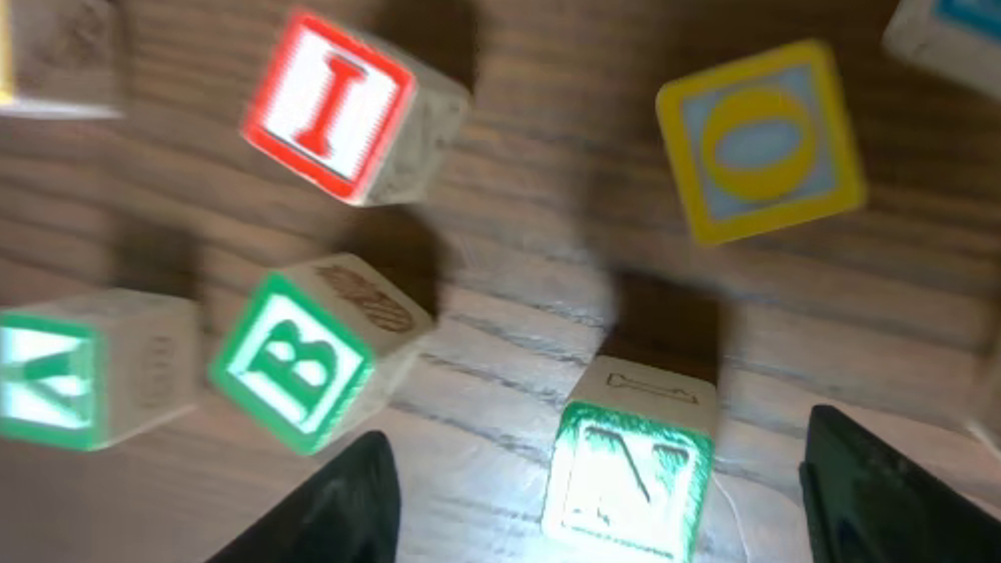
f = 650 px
The green-lettered cube @ [634, 454] — how wide is it in reality in centimetres? Round it. Spell it out. Three centimetres.
how far is the light-wood cube @ [92, 354] from the green-lettered cube @ [634, 454] in real life
(in centimetres) Round it. Spell it out. Twelve centimetres.
Tell me the distance between the camera and the green-lettered cube @ [634, 454]. (in centimetres) Round it. Spell it out. Twelve centimetres.
